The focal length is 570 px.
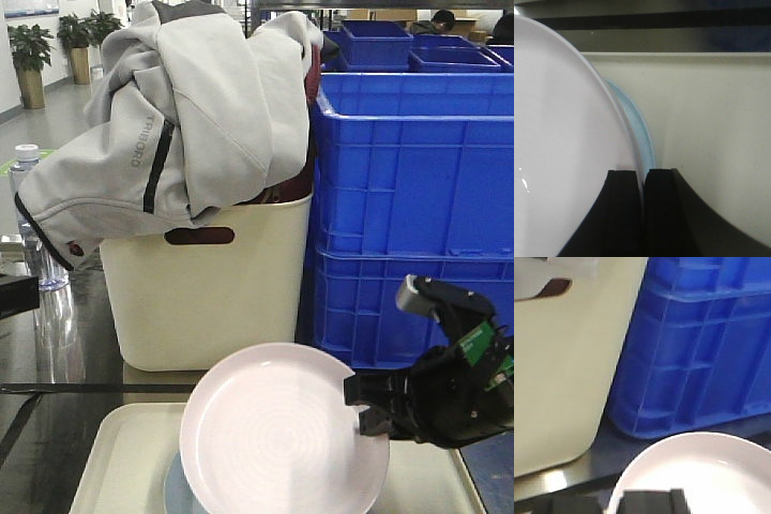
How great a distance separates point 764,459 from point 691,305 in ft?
0.48

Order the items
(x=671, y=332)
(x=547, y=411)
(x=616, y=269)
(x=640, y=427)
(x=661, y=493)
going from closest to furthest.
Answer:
(x=661, y=493)
(x=616, y=269)
(x=547, y=411)
(x=671, y=332)
(x=640, y=427)

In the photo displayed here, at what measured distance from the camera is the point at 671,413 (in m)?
0.56

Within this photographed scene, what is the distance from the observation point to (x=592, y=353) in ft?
1.43

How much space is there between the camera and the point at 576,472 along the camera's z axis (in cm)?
50.9

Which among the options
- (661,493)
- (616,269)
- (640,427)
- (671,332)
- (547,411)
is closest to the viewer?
(661,493)

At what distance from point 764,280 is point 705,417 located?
162 millimetres

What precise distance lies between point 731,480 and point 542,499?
16.2 cm

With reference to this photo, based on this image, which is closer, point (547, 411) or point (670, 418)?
point (547, 411)

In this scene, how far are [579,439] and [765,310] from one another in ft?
0.70

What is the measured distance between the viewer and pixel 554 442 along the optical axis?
1.573 feet

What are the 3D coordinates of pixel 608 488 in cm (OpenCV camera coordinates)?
(-3.0, 9.2, 50.1)

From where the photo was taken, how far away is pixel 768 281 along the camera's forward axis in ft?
1.68

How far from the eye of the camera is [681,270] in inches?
17.85

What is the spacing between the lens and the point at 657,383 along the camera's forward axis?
530mm

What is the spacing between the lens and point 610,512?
38.6 cm

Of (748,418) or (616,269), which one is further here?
(748,418)

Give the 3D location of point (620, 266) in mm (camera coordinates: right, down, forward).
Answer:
(-15, -83, 394)

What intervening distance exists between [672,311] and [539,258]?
23.5 cm

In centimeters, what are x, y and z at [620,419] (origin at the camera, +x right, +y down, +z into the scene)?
(-2.1, 3.3, 55.0)

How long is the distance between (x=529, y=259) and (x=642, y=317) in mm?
239

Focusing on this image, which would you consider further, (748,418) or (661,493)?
(748,418)

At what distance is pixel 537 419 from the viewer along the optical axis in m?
0.45
